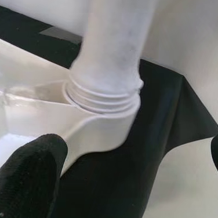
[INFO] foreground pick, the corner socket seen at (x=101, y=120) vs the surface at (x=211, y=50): the corner socket seen at (x=101, y=120)
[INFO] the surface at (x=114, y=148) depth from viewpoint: 8.6 inches
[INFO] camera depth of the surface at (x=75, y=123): 7.6 inches
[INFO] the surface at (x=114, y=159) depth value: 8.4 inches
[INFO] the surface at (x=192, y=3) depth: 12.7 inches
